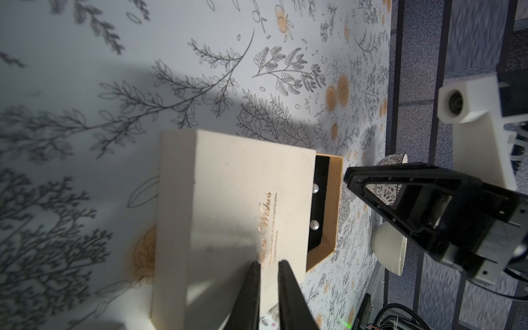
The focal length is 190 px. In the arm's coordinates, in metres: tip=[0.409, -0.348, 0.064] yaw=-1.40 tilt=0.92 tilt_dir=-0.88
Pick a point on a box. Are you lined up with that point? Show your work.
Box: at (235, 197)
Going straight down, the gripper lands at: (220, 243)
Offset right in the image ~ -0.019 m (measured parallel to the ground, though from here the point appears right of the landing spot)
Offset up in the image ~ 0.038 m
Image right, in the arm's axes = (cos(yaw), sin(yaw)) = (cos(-1.40), sin(-1.40)) = (0.170, -0.985)
Image up, in the arm's axes = (-sin(yaw), cos(yaw)) = (0.985, 0.170)
Move = offset right * image right + offset up * image up = -0.019 * (0.170, -0.985) + 0.038 * (0.985, 0.170) = (0.034, 0.025) m
Goal = tip + move = (0.409, -0.348) + (0.034, 0.025) = (0.443, -0.323) m
Distance to move = sqrt(0.034**2 + 0.025**2) = 0.042 m
Lined up (within 0.02 m)? 0.042 >= 0.02, so no
